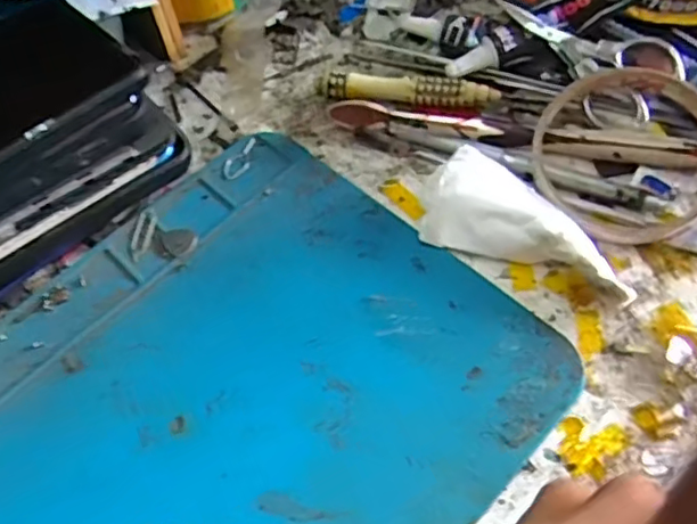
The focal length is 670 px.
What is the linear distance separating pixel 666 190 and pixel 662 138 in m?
0.025

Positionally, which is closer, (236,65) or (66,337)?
(66,337)

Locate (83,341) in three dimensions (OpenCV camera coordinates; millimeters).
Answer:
(-112, 33, 285)

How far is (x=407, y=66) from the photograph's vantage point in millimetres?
368

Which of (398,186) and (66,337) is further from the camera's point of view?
(398,186)

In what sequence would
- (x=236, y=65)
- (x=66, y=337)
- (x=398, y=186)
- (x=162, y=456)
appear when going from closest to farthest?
(x=162, y=456)
(x=66, y=337)
(x=398, y=186)
(x=236, y=65)

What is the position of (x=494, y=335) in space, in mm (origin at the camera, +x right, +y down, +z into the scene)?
(60, 30, 276)

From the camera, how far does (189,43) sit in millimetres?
385

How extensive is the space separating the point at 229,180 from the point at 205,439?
0.126 meters

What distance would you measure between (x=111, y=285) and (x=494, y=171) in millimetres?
176

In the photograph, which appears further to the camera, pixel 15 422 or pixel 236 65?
pixel 236 65

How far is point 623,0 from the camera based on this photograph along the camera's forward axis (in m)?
0.343

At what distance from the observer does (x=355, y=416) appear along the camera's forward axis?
26.2cm

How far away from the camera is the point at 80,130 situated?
0.269m

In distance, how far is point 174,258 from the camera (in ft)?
1.000

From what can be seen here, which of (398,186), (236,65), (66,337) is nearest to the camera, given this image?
(66,337)

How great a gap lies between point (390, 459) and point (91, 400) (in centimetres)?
12.1

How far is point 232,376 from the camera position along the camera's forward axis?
0.273 metres

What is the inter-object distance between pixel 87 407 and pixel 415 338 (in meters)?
0.135

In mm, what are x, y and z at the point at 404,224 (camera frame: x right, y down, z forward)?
(26, -17, 308)

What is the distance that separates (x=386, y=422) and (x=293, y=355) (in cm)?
4.7

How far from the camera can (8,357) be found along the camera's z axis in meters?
0.283

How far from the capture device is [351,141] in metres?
0.338
